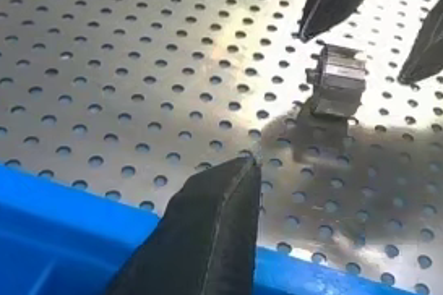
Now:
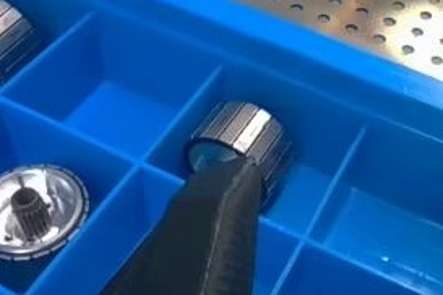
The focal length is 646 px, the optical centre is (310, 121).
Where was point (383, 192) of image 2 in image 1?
out of view
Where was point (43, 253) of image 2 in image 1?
out of view
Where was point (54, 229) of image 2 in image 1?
out of view
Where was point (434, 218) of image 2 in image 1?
out of view
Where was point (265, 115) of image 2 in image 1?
out of view
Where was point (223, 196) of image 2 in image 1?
on the gripper
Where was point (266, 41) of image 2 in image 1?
[105, 233]
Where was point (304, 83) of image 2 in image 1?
hidden
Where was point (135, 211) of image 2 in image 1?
out of view
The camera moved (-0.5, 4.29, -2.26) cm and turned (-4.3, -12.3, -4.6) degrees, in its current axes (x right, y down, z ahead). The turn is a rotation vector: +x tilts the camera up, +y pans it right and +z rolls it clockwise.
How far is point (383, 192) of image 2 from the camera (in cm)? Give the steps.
Match in image 1: out of view, so can't triangulate
Depth by eye ≈ 23.7 cm
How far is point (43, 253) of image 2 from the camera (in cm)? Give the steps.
Match in image 1: out of view, so can't triangulate
Depth by eye ≈ 19.4 cm
